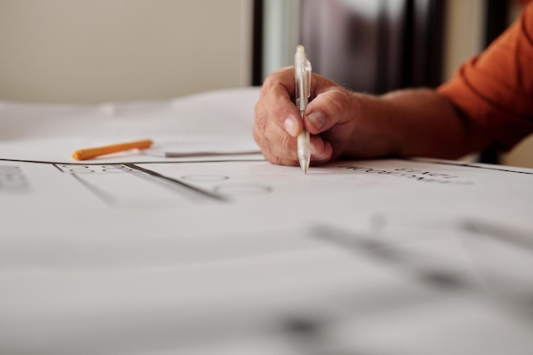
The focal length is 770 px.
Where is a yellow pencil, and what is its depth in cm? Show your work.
Location: (110, 149)
Edges: (72, 156), (151, 142)
Size in the image = √((151 - 72)² + (156 - 142)²) = 80 px
True size ≈ 10.3 cm
Distance = focal length × true size / size in the image = 770 × 10.3 / 80 = 99.1 cm
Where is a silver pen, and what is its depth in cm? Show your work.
Location: (303, 103)
Edges: (301, 45), (305, 173)
Size in the image = √((305 - 301)² + (173 - 45)²) = 128 px
True size ≈ 14.5 cm
Distance = focal length × true size / size in the image = 770 × 14.5 / 128 = 87.2 cm
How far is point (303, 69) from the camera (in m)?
0.876
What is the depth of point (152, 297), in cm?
50.1
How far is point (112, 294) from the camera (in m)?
0.501
